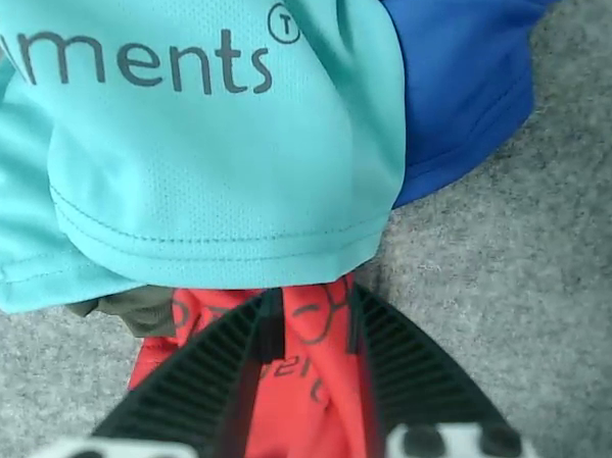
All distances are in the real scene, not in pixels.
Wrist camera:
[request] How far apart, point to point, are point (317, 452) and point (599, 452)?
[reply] Around 139 millimeters
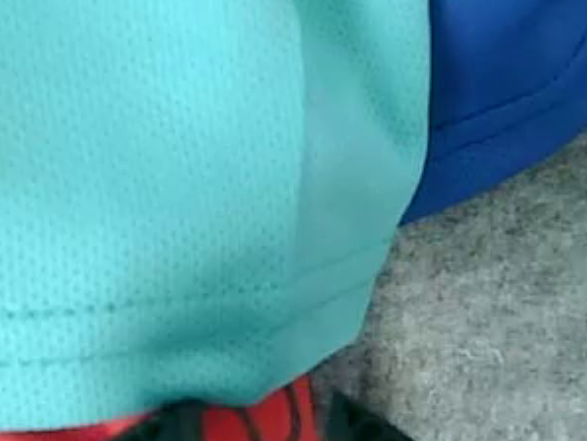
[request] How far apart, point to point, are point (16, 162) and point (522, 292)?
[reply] Around 114 millimeters
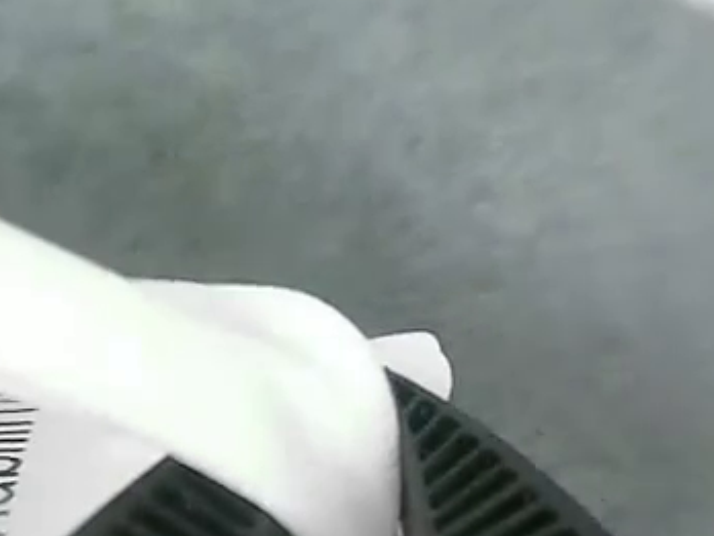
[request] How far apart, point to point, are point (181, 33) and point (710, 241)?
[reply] Around 263 millimeters
